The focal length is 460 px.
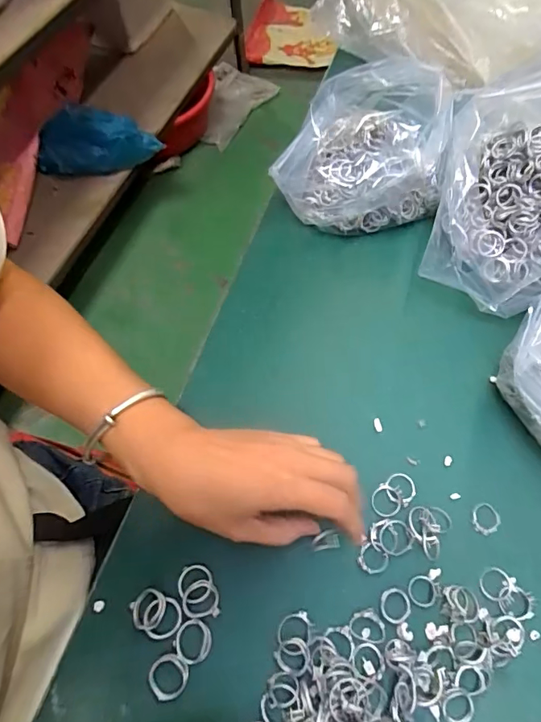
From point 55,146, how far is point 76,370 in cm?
100.4

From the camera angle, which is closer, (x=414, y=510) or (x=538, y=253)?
(x=414, y=510)

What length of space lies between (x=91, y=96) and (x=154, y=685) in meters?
1.391

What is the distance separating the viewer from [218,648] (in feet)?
0.983

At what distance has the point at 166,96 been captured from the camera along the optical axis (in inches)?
50.39

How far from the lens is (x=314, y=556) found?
12.53 inches

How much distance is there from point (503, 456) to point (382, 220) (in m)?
0.235

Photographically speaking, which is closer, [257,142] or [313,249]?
[313,249]

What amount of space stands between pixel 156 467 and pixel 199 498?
0.034 m

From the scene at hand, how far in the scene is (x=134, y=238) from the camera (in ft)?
4.518

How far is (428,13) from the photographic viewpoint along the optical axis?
1.648 feet

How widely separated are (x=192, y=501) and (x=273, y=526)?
5.2 centimetres

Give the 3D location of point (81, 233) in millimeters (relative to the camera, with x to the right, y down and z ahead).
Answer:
(-440, -306, 1112)

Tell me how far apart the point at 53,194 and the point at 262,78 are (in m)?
0.819

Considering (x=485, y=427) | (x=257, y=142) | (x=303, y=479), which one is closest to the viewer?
(x=303, y=479)

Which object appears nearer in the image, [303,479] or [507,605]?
[303,479]

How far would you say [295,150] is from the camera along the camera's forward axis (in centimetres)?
41.5

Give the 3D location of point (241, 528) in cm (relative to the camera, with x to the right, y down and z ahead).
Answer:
(-1.5, 9.7, 27.9)

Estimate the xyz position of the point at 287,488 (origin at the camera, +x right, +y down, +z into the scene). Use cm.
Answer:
(1.1, 7.1, 26.4)

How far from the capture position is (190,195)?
139.6cm

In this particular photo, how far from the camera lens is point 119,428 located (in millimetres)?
299

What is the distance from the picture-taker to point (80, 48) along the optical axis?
122.7cm

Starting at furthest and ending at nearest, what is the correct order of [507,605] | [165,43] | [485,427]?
[165,43]
[485,427]
[507,605]
